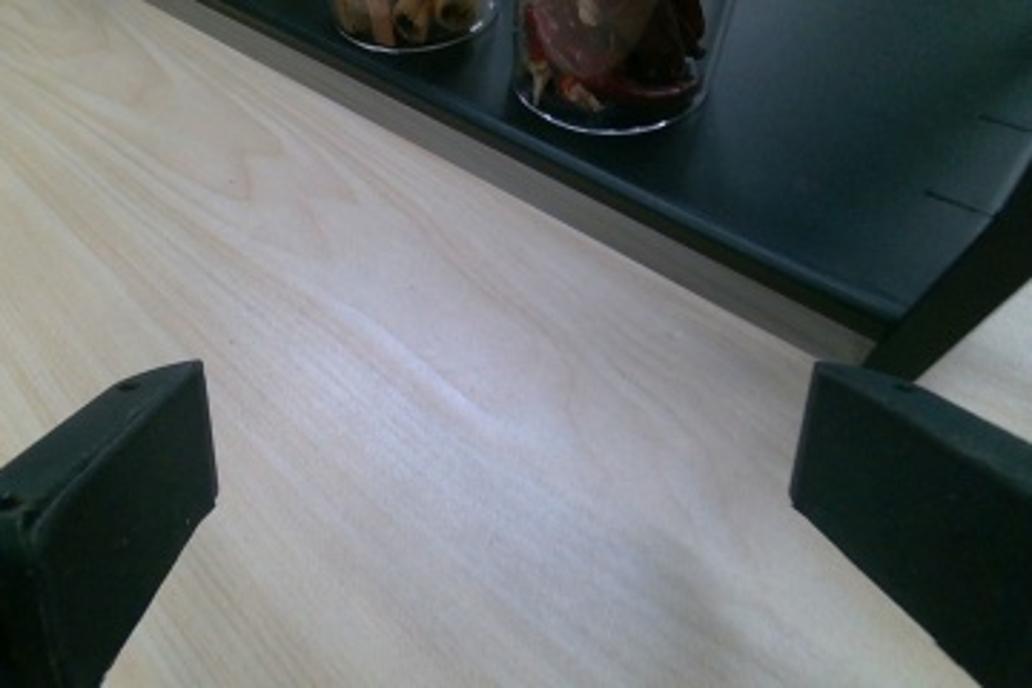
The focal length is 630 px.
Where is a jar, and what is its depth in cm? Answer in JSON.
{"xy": [614, 55], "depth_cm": 17.2}
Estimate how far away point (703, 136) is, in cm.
18.8
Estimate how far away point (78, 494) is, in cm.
6.3
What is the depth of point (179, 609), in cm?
13.6
